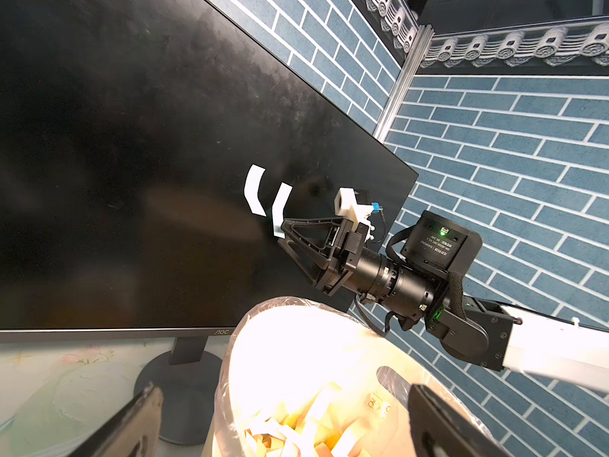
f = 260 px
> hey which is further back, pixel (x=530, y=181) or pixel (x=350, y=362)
pixel (x=530, y=181)
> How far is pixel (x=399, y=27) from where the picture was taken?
772 mm
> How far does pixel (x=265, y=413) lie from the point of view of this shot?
326 mm
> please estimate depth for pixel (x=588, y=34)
597 mm
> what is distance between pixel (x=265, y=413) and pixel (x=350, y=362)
129 mm
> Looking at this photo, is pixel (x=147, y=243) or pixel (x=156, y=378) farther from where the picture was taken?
pixel (x=156, y=378)
